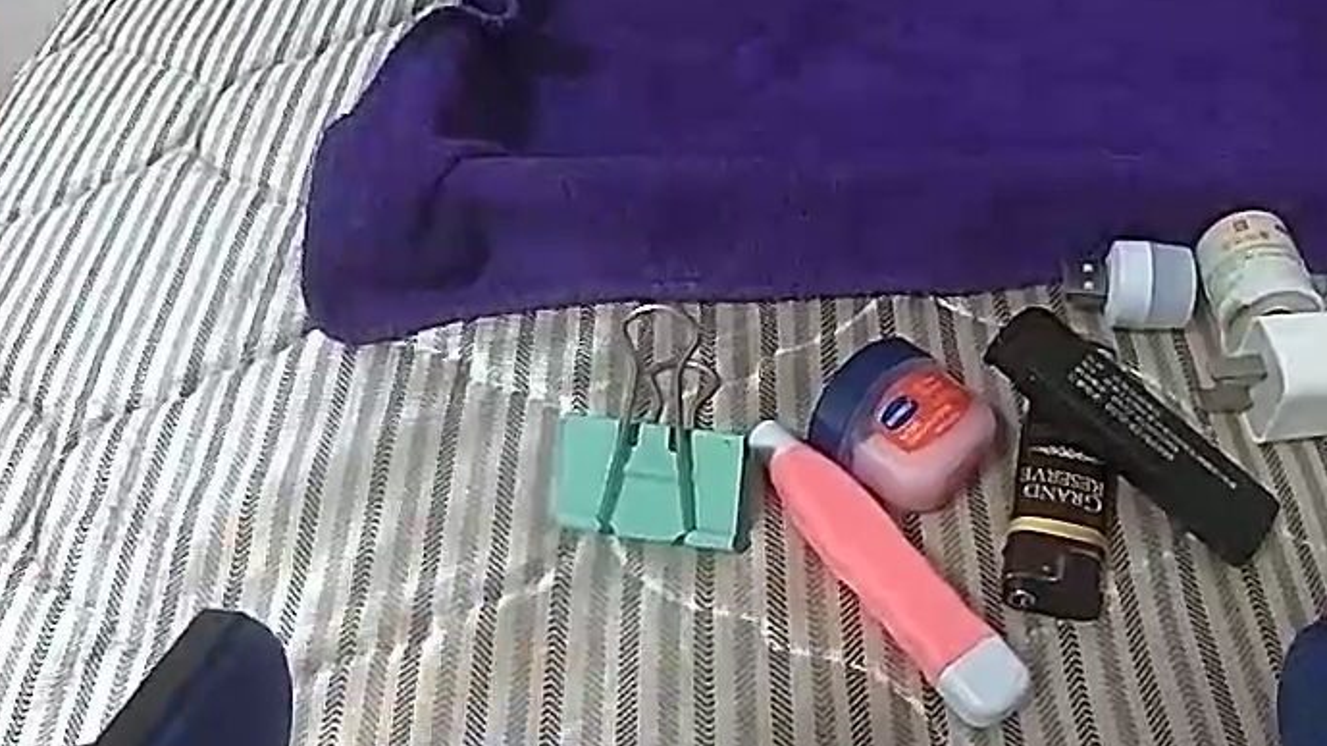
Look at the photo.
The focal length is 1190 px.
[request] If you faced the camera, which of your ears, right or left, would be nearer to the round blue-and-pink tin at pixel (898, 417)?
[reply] left
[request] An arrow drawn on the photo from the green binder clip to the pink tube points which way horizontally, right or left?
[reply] right
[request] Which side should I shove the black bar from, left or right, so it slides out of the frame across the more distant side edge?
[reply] right
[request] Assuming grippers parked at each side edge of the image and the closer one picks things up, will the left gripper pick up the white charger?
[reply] no
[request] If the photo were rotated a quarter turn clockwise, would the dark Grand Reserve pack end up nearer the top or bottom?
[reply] bottom
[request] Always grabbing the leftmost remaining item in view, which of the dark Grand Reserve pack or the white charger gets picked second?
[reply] the white charger
